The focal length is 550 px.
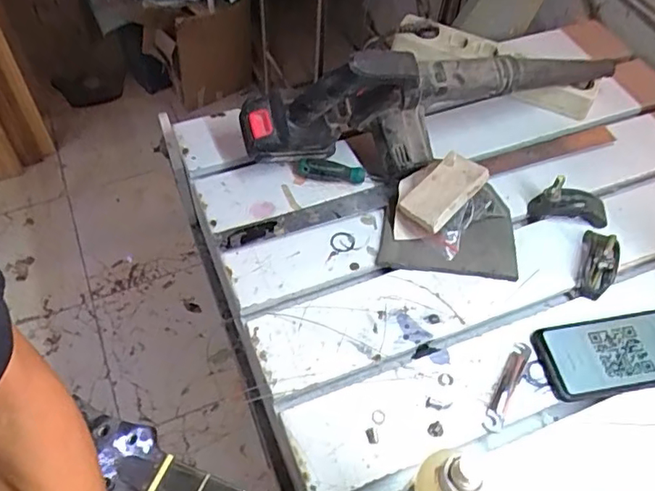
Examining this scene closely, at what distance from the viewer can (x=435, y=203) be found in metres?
0.61

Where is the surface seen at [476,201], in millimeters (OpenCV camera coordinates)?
(164, -48, 618)

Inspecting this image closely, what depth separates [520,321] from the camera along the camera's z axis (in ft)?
1.92

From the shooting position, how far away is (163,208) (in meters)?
1.61

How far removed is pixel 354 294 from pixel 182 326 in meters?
0.93

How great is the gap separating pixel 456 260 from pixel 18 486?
0.45 m

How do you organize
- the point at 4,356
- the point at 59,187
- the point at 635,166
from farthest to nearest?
the point at 59,187, the point at 635,166, the point at 4,356

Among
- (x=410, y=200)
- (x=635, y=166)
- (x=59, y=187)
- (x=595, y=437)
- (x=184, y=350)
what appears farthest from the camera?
(x=59, y=187)

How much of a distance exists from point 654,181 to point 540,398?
1.147 ft

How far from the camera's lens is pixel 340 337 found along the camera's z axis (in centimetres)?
56.5

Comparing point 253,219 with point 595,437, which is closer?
point 595,437

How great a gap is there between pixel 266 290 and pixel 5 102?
136.4 centimetres

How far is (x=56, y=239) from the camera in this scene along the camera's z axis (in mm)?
1540

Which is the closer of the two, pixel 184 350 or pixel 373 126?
pixel 373 126

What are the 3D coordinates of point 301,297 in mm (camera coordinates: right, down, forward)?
(-28, 55, 592)

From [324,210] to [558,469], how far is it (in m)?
0.35

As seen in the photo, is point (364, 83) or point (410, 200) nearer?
point (364, 83)

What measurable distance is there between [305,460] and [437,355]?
0.17 metres

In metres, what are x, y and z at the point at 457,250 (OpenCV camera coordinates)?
(0.142, 0.006, 0.611)

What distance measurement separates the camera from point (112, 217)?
1.63 meters

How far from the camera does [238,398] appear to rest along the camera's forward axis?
1.30 m

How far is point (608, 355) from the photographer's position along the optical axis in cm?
55.5

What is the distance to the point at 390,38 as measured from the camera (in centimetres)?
76.5
